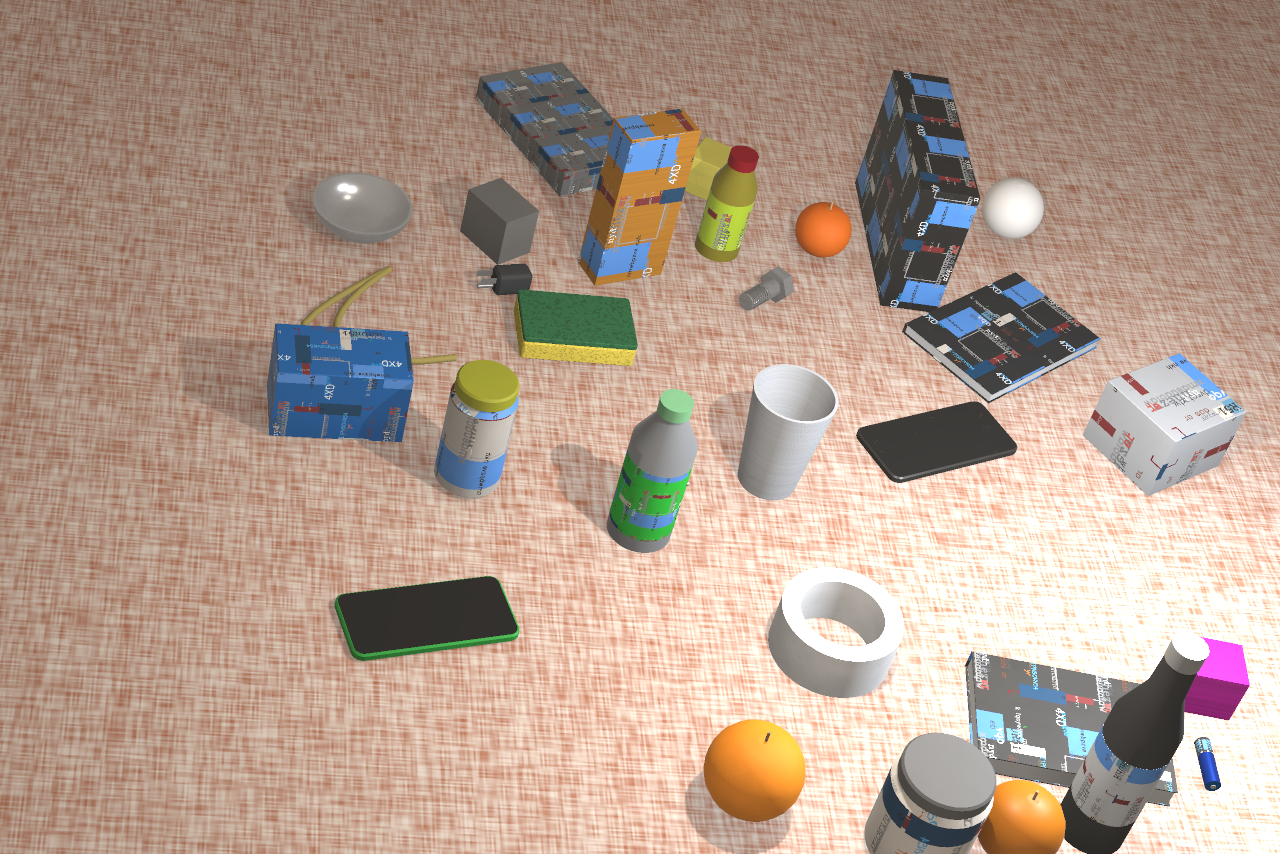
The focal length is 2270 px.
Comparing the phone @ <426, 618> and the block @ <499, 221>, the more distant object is the block.
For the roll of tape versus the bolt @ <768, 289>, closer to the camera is the roll of tape.
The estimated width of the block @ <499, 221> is 8 cm.
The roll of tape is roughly 11 cm across.
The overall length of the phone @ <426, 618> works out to 15 cm.
